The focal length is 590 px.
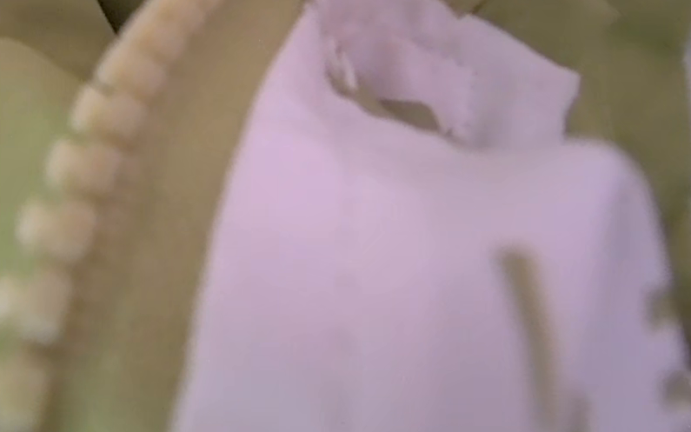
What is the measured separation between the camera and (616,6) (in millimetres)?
113

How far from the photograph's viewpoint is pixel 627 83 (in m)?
0.11

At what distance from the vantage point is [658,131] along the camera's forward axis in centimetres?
11.2

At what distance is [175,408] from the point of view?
50mm

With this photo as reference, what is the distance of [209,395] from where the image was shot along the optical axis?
51 millimetres
